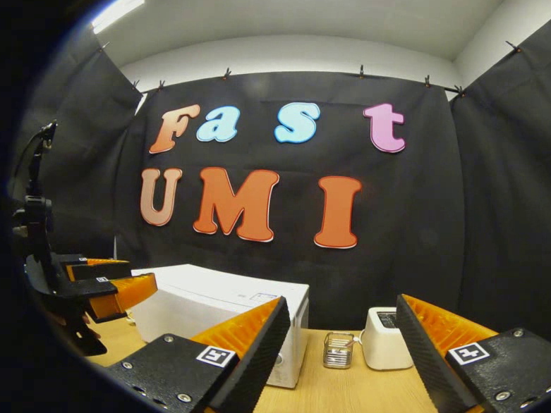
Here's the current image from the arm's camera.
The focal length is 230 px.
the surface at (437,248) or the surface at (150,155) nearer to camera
the surface at (437,248)

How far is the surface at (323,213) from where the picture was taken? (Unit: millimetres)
approx. 803 mm

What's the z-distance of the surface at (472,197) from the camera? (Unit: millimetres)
approx. 636 mm

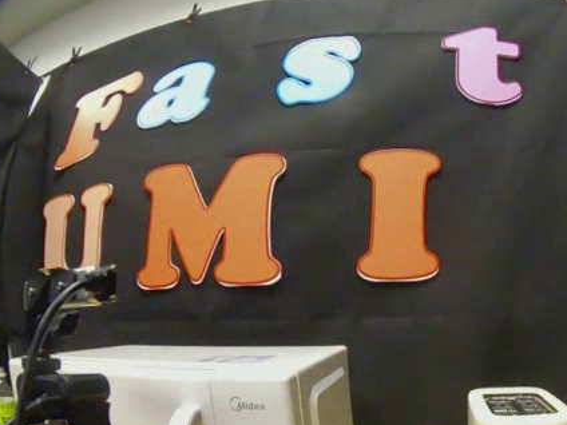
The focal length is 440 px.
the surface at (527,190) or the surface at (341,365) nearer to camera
the surface at (341,365)

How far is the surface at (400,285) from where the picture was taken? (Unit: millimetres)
approx. 764 mm

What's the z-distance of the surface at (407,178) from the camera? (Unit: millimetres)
approx. 822 mm

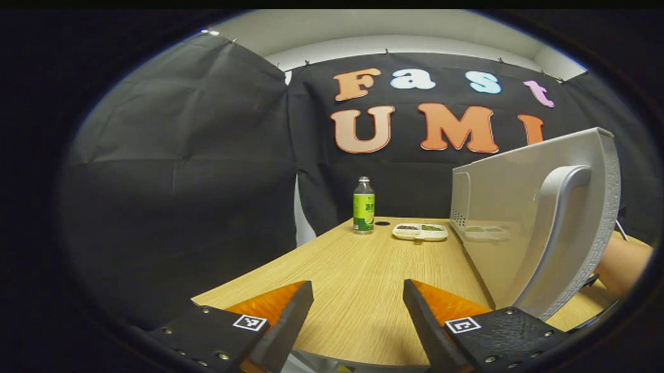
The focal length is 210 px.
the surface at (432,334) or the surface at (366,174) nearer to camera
the surface at (432,334)

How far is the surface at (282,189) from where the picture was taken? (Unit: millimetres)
approx. 1019 mm

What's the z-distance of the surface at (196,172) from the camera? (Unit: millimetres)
approx. 591 mm

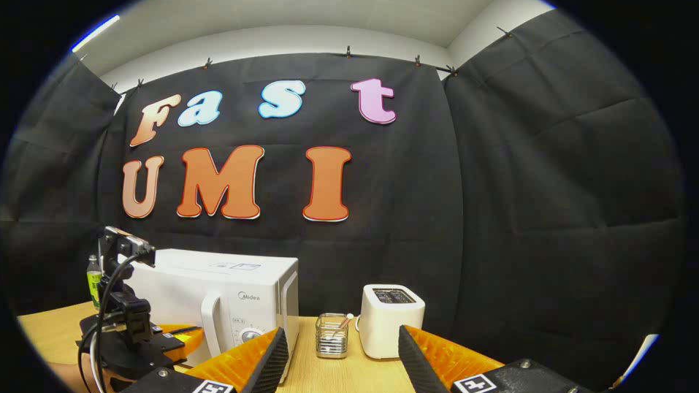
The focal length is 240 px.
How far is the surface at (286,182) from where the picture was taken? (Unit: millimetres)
approx. 789 mm

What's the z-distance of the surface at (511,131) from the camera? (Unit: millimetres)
approx. 673 mm

